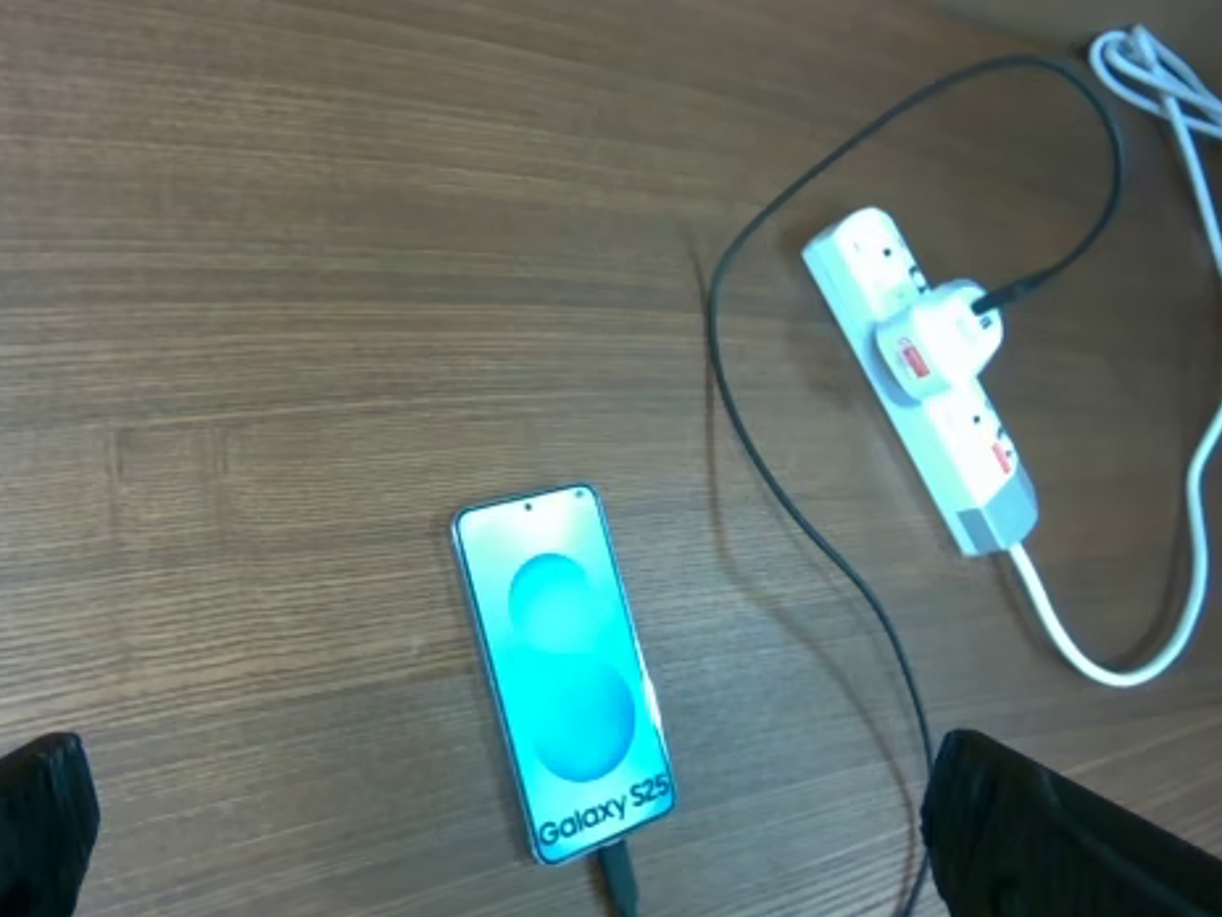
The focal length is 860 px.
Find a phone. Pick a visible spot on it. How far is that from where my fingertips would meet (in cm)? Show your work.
Where the fingertips would meet: pixel (506, 779), depth ≈ 9.5 cm
Phone: pixel (533, 549), depth ≈ 35.9 cm
Forward = object depth - fingertip depth = 35.9 - 9.5 = 26.4 cm
Right of the fingertips ≈ 0.9 cm
Down from the fingertips ≈ -0.4 cm
Straight-line distance = sqrt(forward^2 + right^2 + down^2) = sqrt(26.4^2 + 0.9^2 + (-0.4)^2) = 26.4 cm
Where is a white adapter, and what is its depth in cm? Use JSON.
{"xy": [920, 338], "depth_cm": 43.9}
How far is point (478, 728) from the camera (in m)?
0.342
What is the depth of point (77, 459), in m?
0.297
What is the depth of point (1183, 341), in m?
0.661
